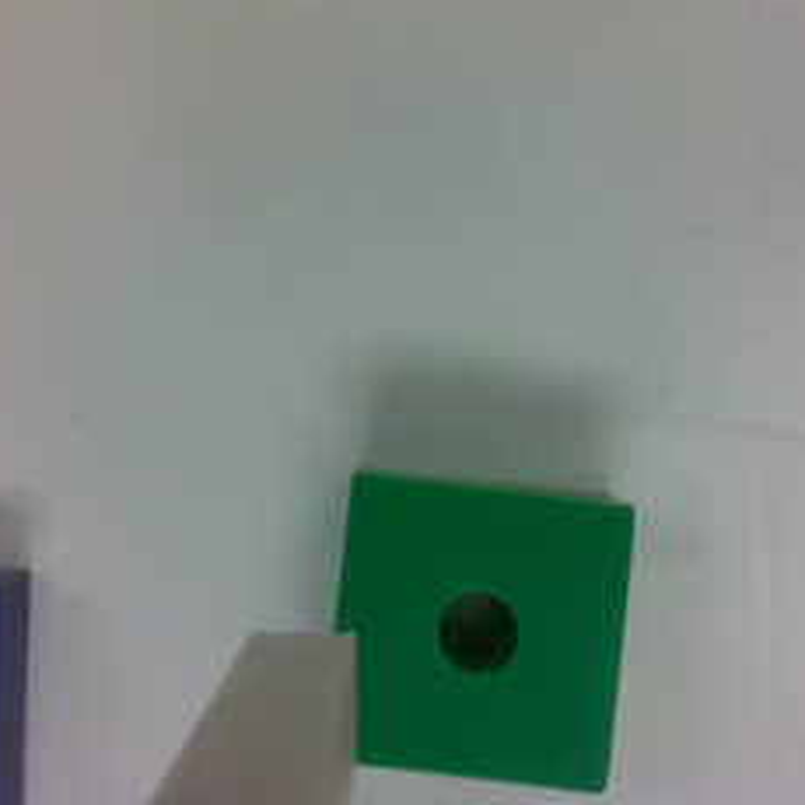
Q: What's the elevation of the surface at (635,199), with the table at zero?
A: 0.0 cm.
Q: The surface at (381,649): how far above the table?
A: 2.9 cm.
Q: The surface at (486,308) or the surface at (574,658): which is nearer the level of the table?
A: The surface at (486,308).
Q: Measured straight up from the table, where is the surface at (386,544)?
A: 2.9 cm.
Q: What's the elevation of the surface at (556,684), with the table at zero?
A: 3.1 cm.
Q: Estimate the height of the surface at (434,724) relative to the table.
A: 3.0 cm.
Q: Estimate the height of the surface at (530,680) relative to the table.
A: 3.1 cm.
